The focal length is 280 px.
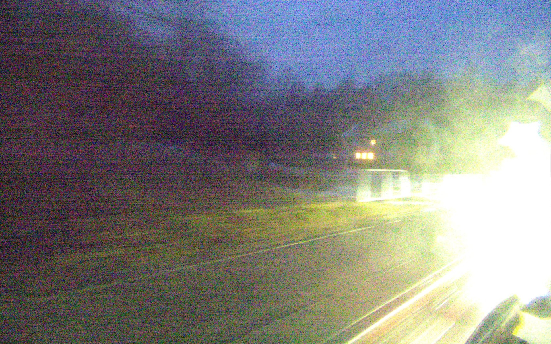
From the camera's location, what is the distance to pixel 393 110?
29.3 metres

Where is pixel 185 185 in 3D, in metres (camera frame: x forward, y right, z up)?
(8.00, -2.43, -0.46)

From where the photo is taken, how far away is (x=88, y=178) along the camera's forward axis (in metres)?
6.16

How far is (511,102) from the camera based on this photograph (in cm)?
6758

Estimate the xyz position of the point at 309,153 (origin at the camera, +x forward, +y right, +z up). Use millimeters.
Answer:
(35122, 4641, 1805)

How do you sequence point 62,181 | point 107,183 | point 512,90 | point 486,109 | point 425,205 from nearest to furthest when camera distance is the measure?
point 62,181, point 107,183, point 425,205, point 512,90, point 486,109

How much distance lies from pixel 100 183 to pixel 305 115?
3328 centimetres

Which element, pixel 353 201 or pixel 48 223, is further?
pixel 353 201

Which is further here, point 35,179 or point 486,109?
point 486,109

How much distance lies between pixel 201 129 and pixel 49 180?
39.8 ft

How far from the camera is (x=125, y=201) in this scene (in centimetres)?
575

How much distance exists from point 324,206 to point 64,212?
5.53m

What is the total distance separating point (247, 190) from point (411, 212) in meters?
5.11

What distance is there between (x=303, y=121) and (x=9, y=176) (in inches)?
1540

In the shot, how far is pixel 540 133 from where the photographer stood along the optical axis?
3532 centimetres

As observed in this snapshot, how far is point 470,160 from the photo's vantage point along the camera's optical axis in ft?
67.6

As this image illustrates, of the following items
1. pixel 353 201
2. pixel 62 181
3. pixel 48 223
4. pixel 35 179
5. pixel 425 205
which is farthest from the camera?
pixel 425 205

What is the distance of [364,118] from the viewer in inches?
1212

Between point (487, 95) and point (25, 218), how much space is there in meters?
85.8

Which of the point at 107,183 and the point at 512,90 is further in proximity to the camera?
the point at 512,90

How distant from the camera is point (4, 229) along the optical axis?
395 centimetres

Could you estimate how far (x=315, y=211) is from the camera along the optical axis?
675 cm

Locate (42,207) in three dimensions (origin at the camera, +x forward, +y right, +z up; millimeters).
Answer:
(4770, -3845, -630)
